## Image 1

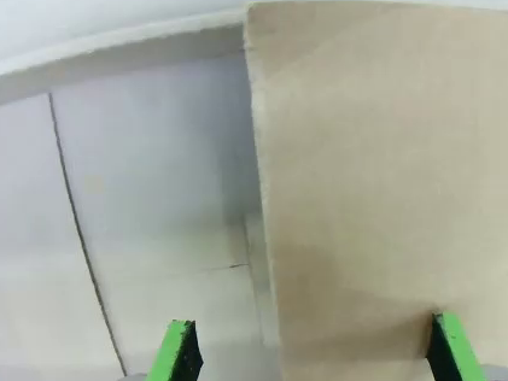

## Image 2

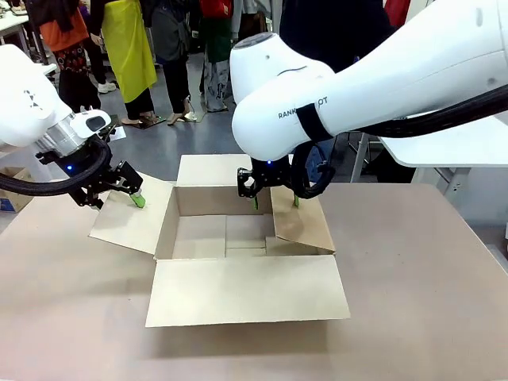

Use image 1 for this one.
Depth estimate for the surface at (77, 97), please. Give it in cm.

23.4

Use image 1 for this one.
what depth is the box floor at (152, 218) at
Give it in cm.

25.4

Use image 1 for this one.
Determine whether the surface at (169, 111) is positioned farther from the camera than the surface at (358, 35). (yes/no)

Yes

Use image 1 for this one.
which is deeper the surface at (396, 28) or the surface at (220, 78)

surface at (220, 78)

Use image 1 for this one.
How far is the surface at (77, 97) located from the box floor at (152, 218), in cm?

8.4

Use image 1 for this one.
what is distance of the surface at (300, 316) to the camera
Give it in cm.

11.4

